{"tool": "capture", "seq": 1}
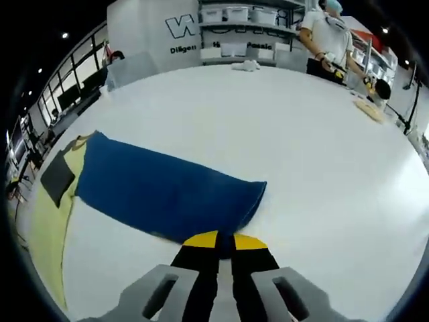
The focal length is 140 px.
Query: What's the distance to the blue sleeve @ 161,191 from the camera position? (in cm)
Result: 15.4 cm
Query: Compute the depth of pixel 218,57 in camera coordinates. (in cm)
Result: 146.7 cm
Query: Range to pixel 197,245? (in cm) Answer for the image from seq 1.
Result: 8.3 cm
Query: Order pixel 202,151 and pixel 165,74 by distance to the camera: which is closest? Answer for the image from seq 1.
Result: Pixel 202,151
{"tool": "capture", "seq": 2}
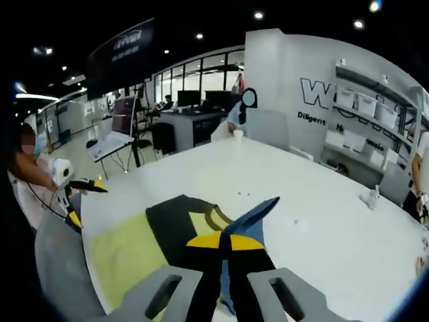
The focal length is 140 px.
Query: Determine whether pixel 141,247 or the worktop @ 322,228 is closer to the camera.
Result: Pixel 141,247
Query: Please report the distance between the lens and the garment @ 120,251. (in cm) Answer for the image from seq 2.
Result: 25.8 cm
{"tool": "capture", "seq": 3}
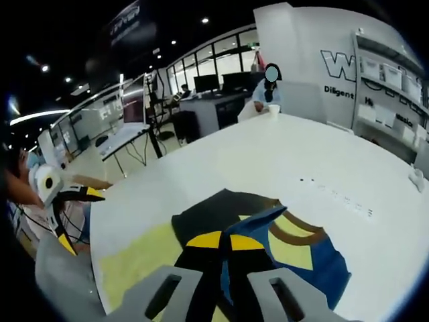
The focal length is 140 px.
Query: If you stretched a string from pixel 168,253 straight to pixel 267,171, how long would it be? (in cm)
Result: 32.6 cm
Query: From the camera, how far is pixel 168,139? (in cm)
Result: 289.4 cm
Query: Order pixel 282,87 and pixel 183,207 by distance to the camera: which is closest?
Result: Pixel 183,207
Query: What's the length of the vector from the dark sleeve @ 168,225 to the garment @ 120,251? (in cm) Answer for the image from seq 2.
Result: 17.0 cm
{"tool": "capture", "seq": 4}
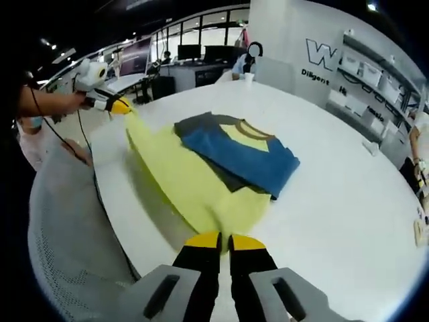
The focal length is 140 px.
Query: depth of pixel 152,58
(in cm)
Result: 386.2 cm
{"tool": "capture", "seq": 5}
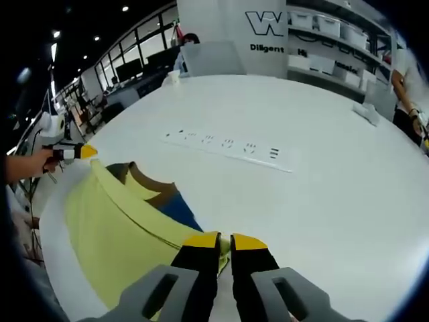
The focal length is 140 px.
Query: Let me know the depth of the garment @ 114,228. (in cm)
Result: 15.4 cm
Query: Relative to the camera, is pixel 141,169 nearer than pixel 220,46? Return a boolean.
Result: True
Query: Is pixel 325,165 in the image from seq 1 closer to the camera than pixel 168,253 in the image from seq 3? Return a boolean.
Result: True
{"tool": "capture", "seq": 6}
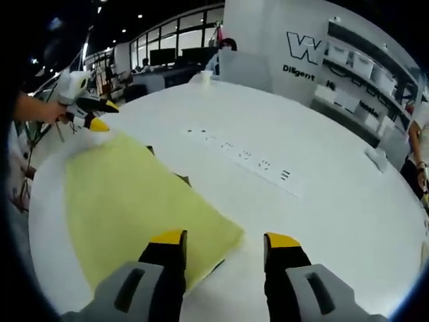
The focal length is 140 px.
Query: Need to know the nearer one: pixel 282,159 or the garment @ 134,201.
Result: The garment @ 134,201
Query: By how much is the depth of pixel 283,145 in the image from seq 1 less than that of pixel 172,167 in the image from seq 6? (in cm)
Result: 3.3 cm
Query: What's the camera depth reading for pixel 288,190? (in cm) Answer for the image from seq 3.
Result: 32.0 cm
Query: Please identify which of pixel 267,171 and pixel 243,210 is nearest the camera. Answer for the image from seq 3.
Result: Pixel 243,210
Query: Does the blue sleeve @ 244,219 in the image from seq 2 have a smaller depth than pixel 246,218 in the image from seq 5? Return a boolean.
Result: True
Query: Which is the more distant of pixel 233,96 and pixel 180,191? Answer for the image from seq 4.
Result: Pixel 233,96
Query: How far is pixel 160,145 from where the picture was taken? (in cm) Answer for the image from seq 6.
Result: 27.5 cm
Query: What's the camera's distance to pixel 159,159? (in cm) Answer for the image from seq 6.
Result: 24.3 cm
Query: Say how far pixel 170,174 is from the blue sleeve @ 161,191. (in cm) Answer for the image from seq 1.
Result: 2.6 cm
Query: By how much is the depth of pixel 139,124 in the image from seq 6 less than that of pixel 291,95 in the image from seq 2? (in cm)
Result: 171.9 cm
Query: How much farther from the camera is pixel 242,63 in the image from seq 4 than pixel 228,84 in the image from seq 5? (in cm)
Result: 112.6 cm
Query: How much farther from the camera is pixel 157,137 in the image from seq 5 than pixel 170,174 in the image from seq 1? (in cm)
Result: 13.1 cm
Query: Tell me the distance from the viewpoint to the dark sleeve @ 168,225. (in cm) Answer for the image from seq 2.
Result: 36.2 cm
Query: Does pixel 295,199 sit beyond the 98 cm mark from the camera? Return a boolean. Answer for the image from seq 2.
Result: False
